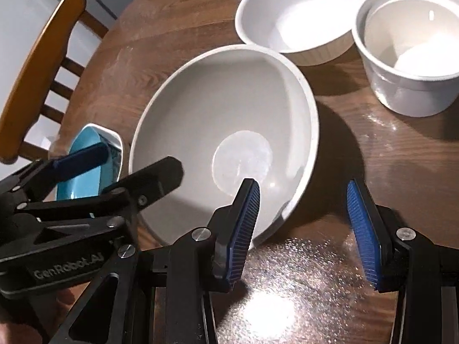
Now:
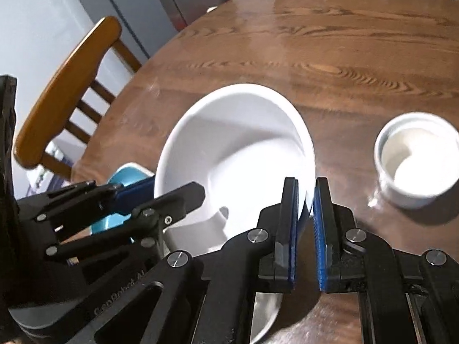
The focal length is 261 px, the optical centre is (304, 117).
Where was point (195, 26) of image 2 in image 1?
out of view
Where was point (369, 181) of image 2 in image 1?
[359, 89]
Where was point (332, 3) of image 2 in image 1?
out of view
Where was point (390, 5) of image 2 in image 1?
out of view
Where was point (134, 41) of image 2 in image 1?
[114, 21]
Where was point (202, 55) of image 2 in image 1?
[164, 0]
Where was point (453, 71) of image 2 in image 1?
out of view
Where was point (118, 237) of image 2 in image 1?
on the gripper
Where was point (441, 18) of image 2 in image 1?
out of view
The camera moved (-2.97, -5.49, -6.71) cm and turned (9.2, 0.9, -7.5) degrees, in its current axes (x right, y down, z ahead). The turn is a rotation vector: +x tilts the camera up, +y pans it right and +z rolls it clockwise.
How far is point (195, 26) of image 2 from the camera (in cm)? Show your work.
Same point in image 1: out of view, so can't triangulate
Depth: about 56.3 cm
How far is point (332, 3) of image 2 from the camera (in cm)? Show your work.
Same point in image 1: out of view, so can't triangulate
Depth: about 49.2 cm
